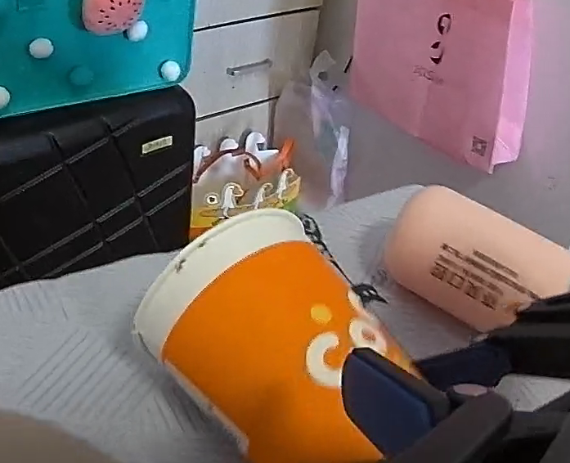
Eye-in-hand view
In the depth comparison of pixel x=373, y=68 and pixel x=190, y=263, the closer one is pixel x=190, y=263.
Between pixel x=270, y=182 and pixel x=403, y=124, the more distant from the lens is pixel x=270, y=182.
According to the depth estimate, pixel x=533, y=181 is 86.4 centimetres from the camera.
